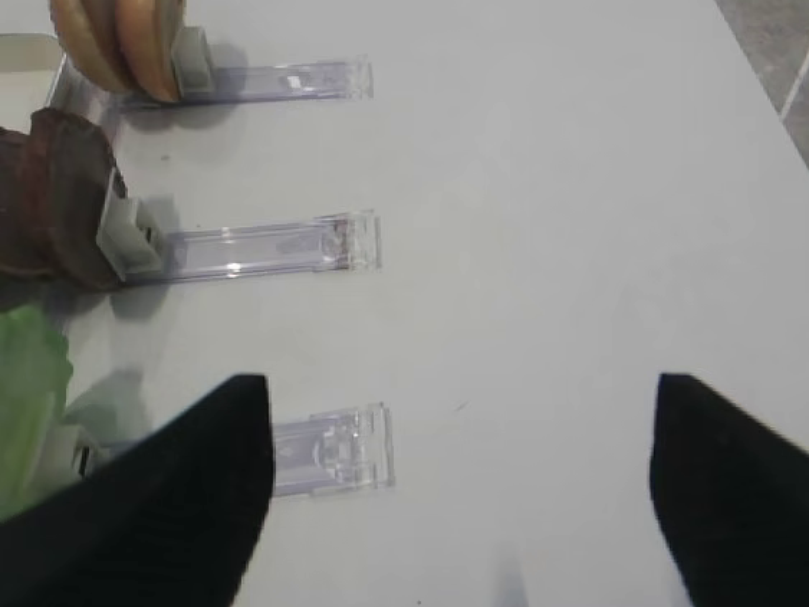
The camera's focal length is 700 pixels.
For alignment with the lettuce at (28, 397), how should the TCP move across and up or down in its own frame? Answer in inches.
6.7 in left, then 3.1 in down

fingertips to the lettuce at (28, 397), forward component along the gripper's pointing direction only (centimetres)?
about 13.6 cm

